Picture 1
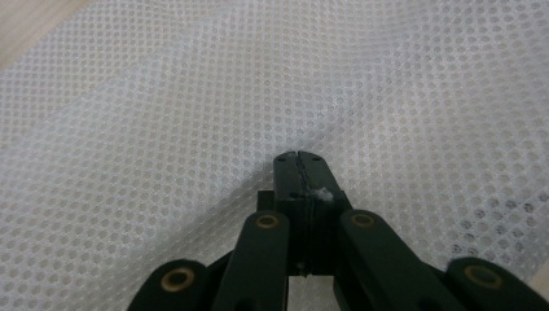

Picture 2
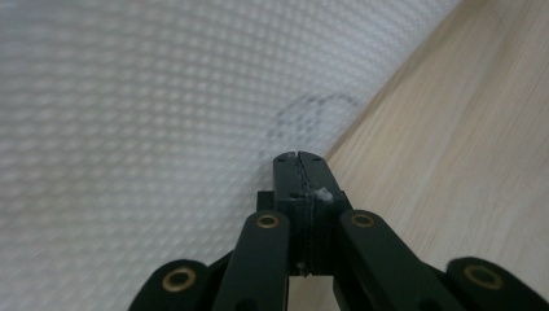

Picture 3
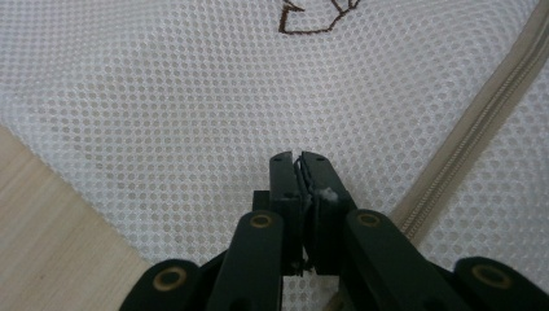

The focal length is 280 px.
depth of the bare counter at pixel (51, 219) 143 mm
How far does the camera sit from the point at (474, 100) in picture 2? 134 mm
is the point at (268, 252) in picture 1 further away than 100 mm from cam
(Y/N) N
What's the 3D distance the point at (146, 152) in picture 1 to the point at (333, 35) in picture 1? 111 mm
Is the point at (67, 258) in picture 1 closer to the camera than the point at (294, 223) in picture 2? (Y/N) N
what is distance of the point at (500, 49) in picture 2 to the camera 141 mm
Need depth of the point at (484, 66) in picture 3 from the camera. 131 mm
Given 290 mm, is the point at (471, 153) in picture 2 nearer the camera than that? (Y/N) Y
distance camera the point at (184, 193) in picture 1 114 mm
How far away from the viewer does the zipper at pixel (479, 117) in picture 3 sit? 126 mm
